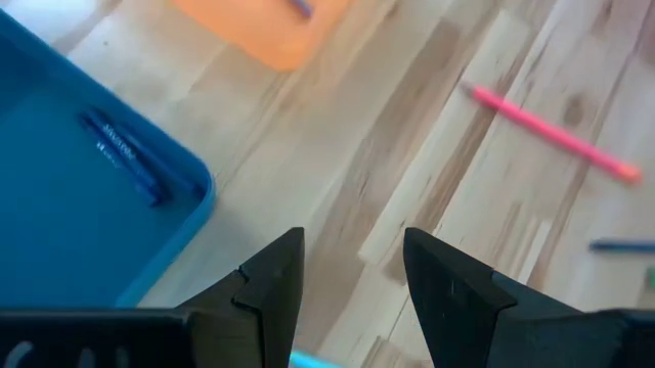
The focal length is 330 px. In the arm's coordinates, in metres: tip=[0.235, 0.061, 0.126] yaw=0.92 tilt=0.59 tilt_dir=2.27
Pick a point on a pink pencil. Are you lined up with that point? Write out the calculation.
Pink pencil: at (628, 173)
Spot straight below the gripper: (316, 255)
Error right in the image ≈ 0.287 m
Error up in the image ≈ 0.072 m
Image right, in the arm's axes = (cos(yaw), sin(yaw)) = (cos(0.92), sin(0.92)) = (0.606, 0.796)
Image up, in the arm's axes = (-sin(yaw), cos(yaw)) = (-0.796, 0.606)
Move = error right × image right + error up × image up = 0.287 × (0.606, 0.796) + 0.072 × (-0.796, 0.606) = (0.117, 0.272) m
Goal = tip + move = (0.235, 0.061) + (0.117, 0.272) = (0.352, 0.333) m
Distance to move = √(0.117² + 0.272²) = 0.296 m
Lined up (within 0.02 m)? 0.296 ≥ 0.02, so no
